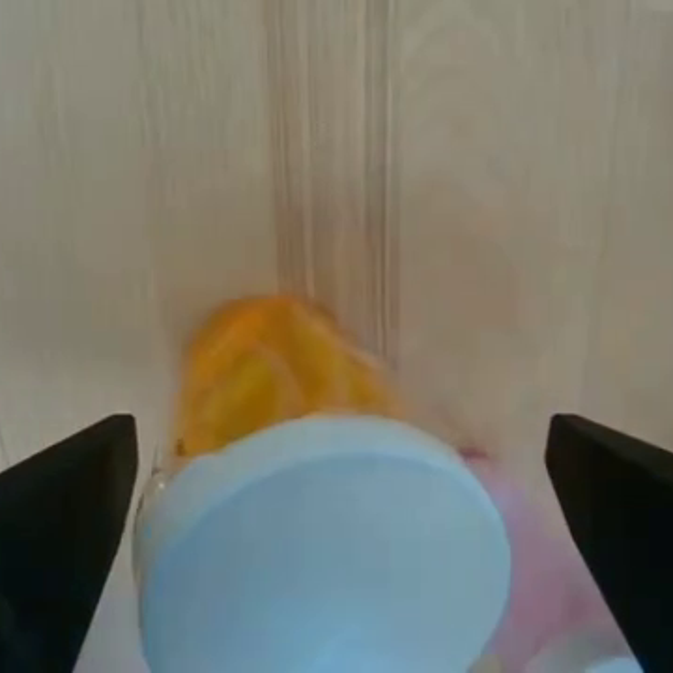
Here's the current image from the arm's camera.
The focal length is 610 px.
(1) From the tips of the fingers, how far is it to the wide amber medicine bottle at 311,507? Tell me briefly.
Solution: My estimate: 45mm.
